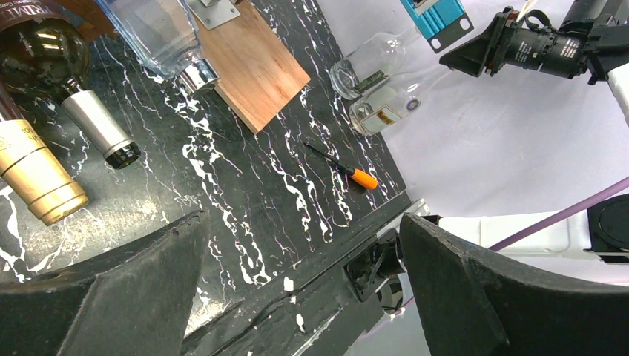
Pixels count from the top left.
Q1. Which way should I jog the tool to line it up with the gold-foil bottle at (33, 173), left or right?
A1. Left.

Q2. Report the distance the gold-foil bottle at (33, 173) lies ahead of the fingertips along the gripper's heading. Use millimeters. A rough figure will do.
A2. 43 mm.

